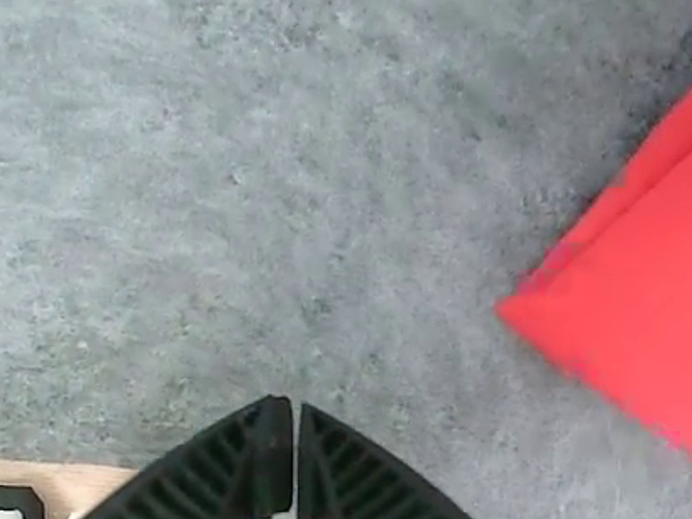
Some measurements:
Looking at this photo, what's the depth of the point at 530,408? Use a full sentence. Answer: The distance from the camera to the point at 530,408 is 9.5 inches.
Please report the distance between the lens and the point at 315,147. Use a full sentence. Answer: The point at 315,147 has a depth from the camera of 8.4 inches.
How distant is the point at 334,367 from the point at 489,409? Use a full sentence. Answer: A straight line from the point at 489,409 to the point at 334,367 would be 2.0 inches long.
